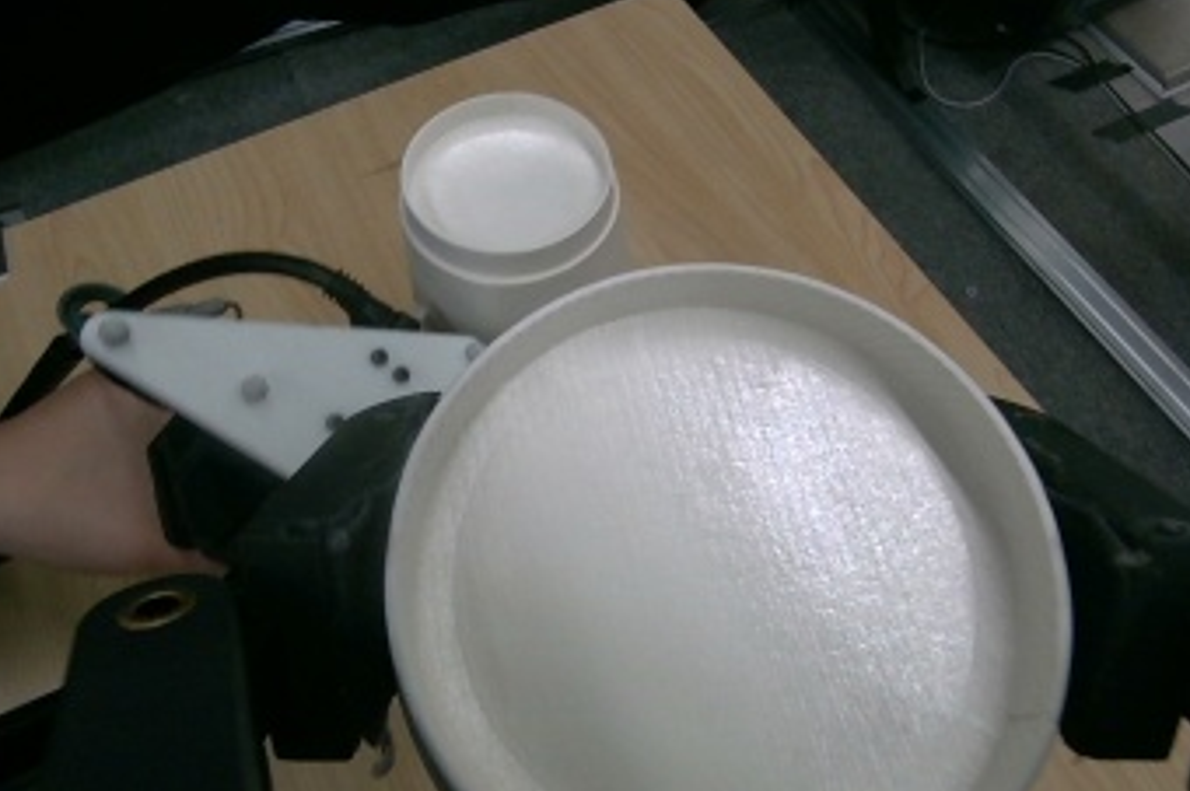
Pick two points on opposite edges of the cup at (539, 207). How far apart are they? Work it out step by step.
True size ≈ 6.2 cm
Endpoints: (403, 230), (617, 195)
Size in the image = √((617 - 403)² + (230 - 195)²) = 217 px
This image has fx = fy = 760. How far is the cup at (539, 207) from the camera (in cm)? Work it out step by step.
Depth = focal length · true size / size in the image = 760 · 6.2 / 217 = 21.7 cm
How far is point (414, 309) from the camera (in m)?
0.477
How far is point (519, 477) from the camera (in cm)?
7.8
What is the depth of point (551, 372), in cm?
8.2
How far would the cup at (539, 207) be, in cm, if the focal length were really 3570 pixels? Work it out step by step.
Depth = focal length · true size / size in the image = 3570 · 6.2 / 217 = 102.0 cm
